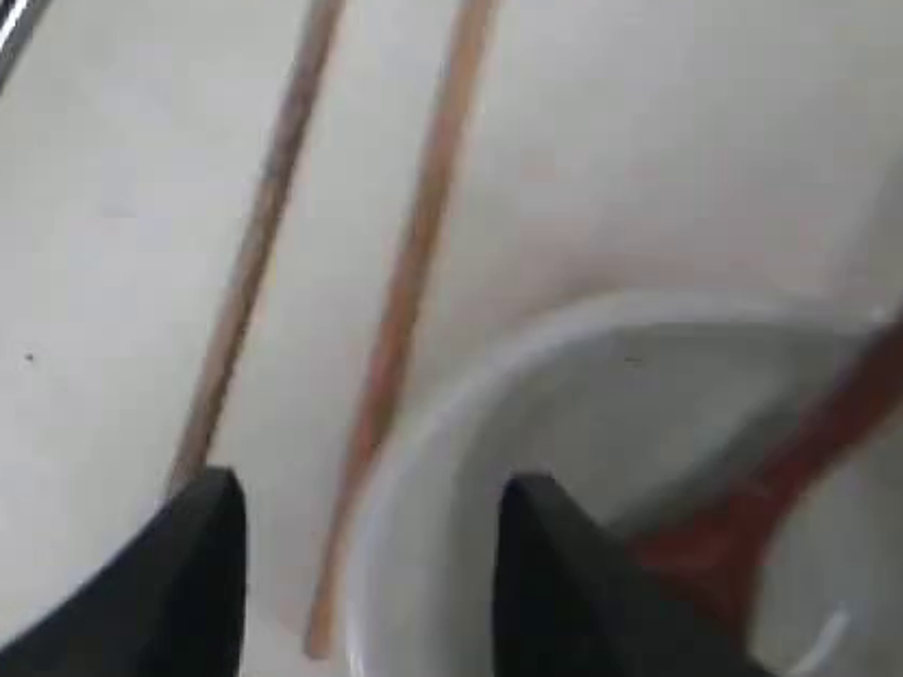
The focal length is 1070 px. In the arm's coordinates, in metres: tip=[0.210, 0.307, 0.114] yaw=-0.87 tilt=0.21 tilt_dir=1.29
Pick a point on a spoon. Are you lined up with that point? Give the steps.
Spoon: at (710, 551)
Spot straight below the gripper: (405, 335)
Error right in the picture ≈ 0.058 m
Error up in the picture ≈ -0.028 m
Picture right, in the arm's axes = (cos(yaw), sin(yaw)) = (cos(-0.87), sin(-0.87)) = (0.645, -0.764)
Picture up, in the arm's axes = (-sin(yaw), cos(yaw)) = (0.764, 0.645)
Move = error right × picture right + error up × picture up = 0.058 × (0.645, -0.764) + (-0.028) × (0.764, 0.645) = (0.016, -0.062) m
New position = tip + move = (0.210, 0.307) + (0.016, -0.062) = (0.226, 0.245) m
Length of the move = √(0.016² + (-0.062)²) = 0.064 m
Lined up (within 0.02 m)? 0.064 ≥ 0.02, so no
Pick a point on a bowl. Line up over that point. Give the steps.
Bowl: at (899, 604)
Spot straight below the gripper: (405, 335)
Error right in the picture ≈ 0.101 m
Error up in the picture ≈ -0.046 m
Picture right, in the arm's axes = (cos(yaw), sin(yaw)) = (cos(-0.87), sin(-0.87)) = (0.645, -0.764)
Picture up, in the arm's axes = (-sin(yaw), cos(yaw)) = (0.764, 0.645)
Move = error right × picture right + error up × picture up = 0.101 × (0.645, -0.764) + (-0.046) × (0.764, 0.645) = (0.030, -0.107) m
New position = tip + move = (0.210, 0.307) + (0.030, -0.107) = (0.240, 0.200) m
Length of the move = √(0.030² + (-0.107)²) = 0.111 m
Lined up to begin with (within 0.02 m)? 0.111 ≥ 0.02, so no
